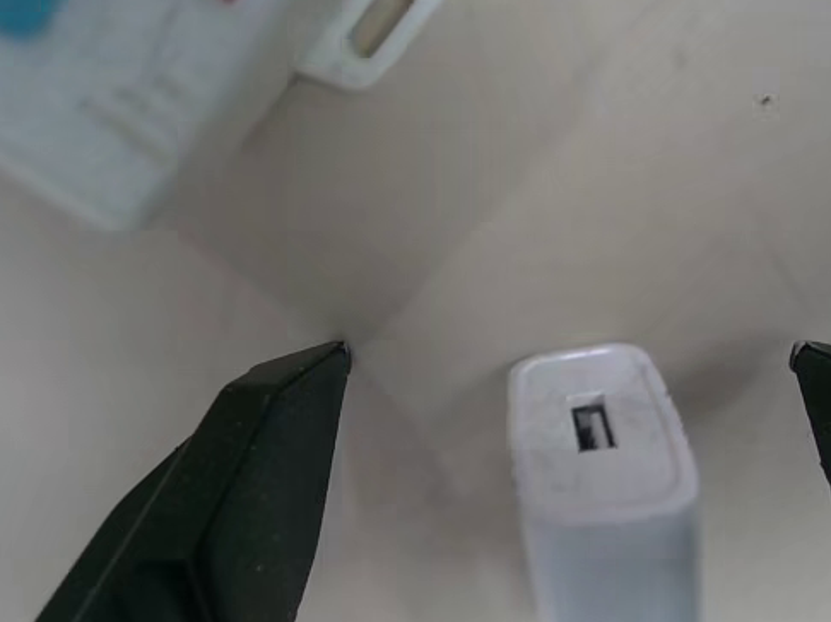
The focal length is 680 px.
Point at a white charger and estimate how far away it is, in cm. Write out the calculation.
Location: (602, 484)
Opposite edges: (526, 549), (698, 524)
Size in pixels = sqrt((698 - 526)**2 + (549 - 524)**2) = 174 px
Real size ~ 2.1 cm
Distance = focal length * real size / size in pixels = 680 * 2.1 / 174 = 8.2 cm
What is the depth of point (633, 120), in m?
0.088
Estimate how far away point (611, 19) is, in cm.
8.1
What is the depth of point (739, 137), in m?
0.090
